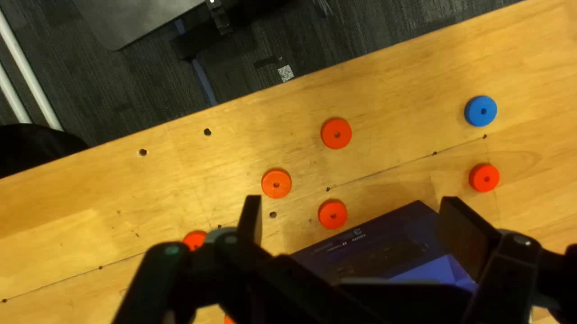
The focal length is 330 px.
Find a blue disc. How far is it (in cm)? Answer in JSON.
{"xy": [481, 106], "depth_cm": 40.4}
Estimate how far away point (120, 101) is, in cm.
120.3
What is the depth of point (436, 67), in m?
0.40
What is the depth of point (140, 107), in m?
1.22
